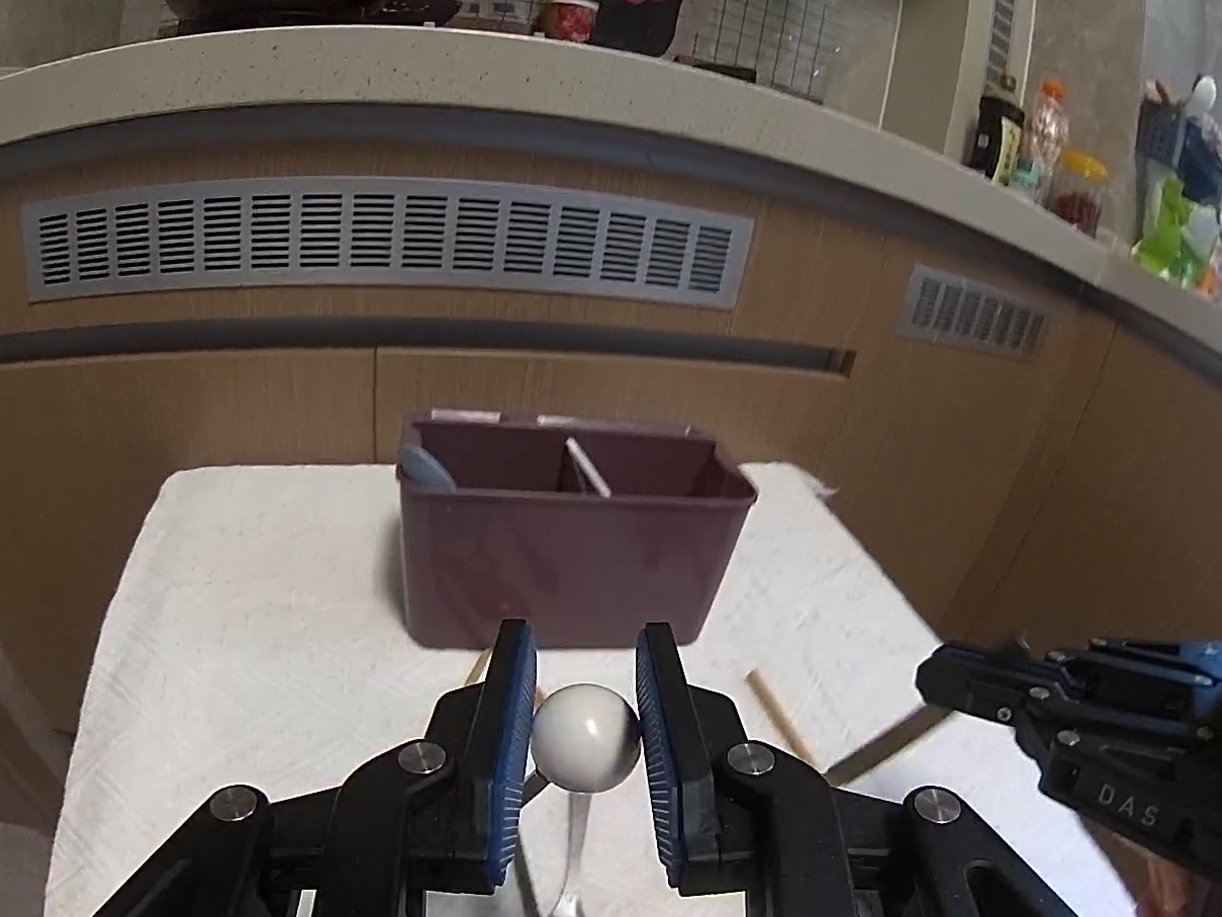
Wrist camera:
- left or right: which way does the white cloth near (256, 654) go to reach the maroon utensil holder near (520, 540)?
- right
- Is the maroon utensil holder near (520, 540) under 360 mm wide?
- yes
